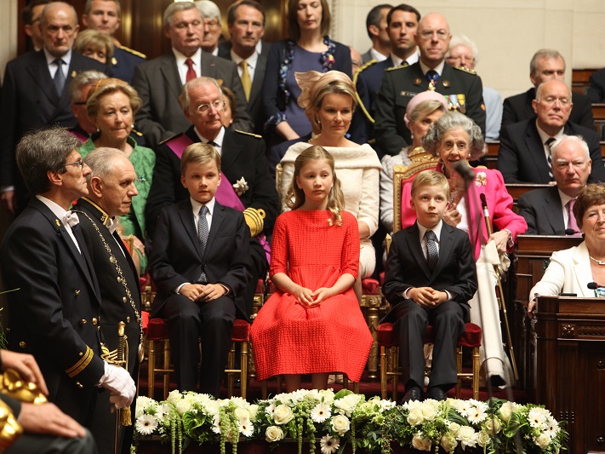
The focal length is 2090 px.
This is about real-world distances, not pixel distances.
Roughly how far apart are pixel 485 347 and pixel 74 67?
410 cm

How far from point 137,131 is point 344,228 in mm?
2592

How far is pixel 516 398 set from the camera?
1097cm

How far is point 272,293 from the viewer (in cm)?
1156

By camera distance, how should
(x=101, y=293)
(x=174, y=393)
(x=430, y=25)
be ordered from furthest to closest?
(x=430, y=25) > (x=174, y=393) > (x=101, y=293)

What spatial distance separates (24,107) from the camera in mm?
13899

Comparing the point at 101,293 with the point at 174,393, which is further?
the point at 174,393

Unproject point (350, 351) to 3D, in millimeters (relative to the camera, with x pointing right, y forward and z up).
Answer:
(236, 10351, -616)

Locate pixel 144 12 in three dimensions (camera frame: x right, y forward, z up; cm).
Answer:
(-152, 2007, 206)

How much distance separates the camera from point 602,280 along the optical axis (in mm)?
10758

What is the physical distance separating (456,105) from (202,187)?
355 cm

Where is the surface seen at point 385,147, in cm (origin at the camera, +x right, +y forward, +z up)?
(54, 1363, 52)

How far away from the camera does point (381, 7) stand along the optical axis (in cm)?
1709

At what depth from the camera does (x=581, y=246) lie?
35.8 ft

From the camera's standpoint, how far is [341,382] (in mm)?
11585

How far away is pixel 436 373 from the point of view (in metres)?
10.2

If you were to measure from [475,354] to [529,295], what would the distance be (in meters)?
0.71

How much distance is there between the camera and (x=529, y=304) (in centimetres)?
1049

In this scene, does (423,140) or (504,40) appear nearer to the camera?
(423,140)

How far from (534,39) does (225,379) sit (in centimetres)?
806

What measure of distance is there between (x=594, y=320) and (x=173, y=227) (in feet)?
7.67

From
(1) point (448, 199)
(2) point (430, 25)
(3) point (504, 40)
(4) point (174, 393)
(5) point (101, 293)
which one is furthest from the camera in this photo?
(3) point (504, 40)

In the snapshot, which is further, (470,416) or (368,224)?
(368,224)
